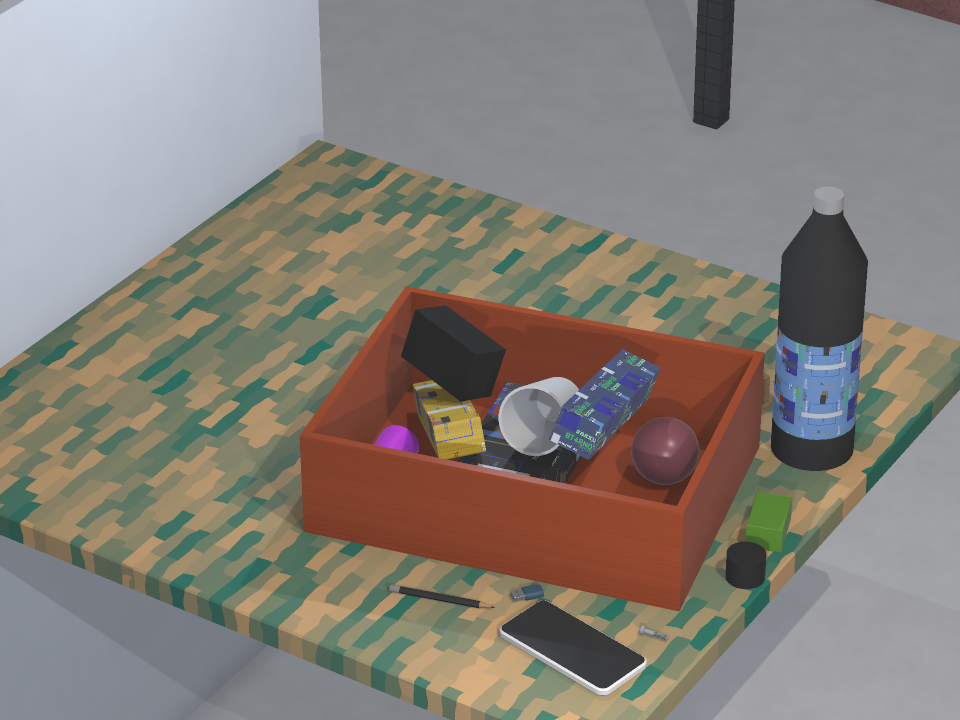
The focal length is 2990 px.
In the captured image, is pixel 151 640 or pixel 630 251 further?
pixel 151 640

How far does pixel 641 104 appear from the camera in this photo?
17.337 feet

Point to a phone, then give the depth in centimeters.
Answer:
[573,647], 288.4 centimeters

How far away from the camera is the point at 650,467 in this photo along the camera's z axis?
3.080 m

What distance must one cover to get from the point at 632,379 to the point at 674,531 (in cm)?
21.9

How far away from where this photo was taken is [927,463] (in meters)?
4.361

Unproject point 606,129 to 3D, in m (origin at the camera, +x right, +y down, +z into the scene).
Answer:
(0.221, -0.402, 5.209)

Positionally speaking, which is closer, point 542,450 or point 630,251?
point 542,450

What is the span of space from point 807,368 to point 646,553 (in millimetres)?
295

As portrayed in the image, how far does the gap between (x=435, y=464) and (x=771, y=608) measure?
1233 mm

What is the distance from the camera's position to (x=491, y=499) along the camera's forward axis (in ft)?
9.676

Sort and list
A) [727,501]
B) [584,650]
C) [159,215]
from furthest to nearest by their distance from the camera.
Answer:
[159,215], [727,501], [584,650]

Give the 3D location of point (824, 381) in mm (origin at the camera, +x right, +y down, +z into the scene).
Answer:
(355, 22, 3079)

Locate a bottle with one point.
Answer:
(819, 340)

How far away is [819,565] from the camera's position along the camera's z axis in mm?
4157

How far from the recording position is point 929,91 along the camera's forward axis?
5.319m

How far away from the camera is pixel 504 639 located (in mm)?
2908

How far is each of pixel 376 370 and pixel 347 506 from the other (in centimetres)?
19.5

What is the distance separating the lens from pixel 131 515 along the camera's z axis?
3082mm
